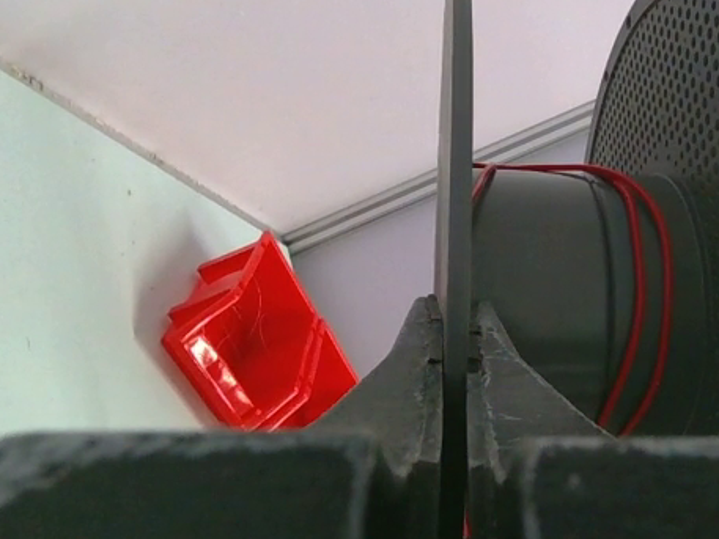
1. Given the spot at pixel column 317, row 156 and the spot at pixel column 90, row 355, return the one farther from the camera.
The spot at pixel column 317, row 156 is the more distant one.
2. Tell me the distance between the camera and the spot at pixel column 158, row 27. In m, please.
Looks like 0.623m.
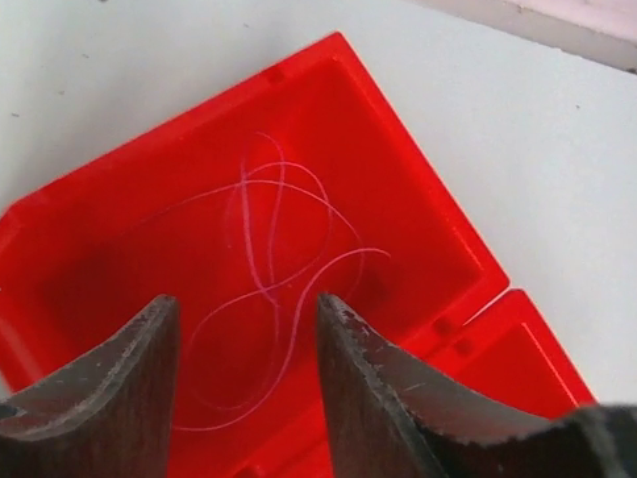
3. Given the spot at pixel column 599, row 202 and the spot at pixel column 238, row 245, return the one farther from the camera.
The spot at pixel column 599, row 202 is the more distant one.
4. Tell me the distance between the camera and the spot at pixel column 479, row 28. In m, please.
Looks like 0.352m.
